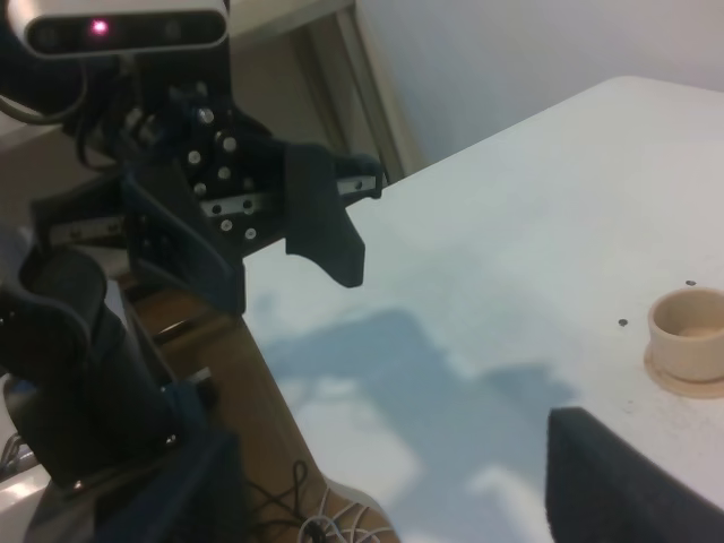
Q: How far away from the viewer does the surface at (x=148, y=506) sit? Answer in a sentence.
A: The estimated depth of the surface at (x=148, y=506) from the camera is 9.0 centimeters.
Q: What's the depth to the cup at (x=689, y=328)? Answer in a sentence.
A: The estimated depth of the cup at (x=689, y=328) from the camera is 46.5 centimeters.
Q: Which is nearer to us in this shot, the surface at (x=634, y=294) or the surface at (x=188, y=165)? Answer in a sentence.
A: Comparing the surface at (x=634, y=294) and the surface at (x=188, y=165), the smaller distance from the camera belongs to the surface at (x=188, y=165).
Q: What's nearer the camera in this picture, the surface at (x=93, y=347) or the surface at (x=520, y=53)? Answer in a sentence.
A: Between the surface at (x=93, y=347) and the surface at (x=520, y=53), the one closer to the camera is the surface at (x=93, y=347).
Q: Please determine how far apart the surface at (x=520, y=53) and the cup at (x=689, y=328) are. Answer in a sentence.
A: distance from the surface at (x=520, y=53) to the cup at (x=689, y=328) is roughly 80.9 centimeters
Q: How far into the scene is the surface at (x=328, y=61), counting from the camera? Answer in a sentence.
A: Along the camera's viewing axis, the surface at (x=328, y=61) is 216.9 centimeters out.
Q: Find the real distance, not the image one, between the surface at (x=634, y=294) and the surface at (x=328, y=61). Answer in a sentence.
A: In the real scene, the surface at (x=634, y=294) and the surface at (x=328, y=61) are separated by 178.6 centimeters, point to point.
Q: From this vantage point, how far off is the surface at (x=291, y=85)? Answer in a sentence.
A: The surface at (x=291, y=85) sits 230.0 centimeters from the camera.
